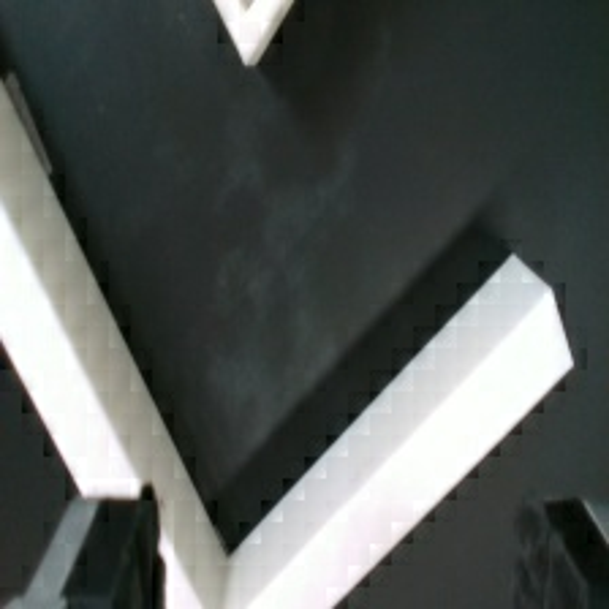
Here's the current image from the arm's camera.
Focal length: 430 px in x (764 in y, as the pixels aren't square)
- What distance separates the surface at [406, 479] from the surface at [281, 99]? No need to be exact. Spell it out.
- ten centimetres
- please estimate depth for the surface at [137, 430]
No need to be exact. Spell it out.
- seventeen centimetres
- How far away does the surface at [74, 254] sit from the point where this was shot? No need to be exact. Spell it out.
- seventeen centimetres
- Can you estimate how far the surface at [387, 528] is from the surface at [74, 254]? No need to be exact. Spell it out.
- fourteen centimetres
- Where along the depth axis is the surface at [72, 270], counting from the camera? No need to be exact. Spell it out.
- seventeen centimetres
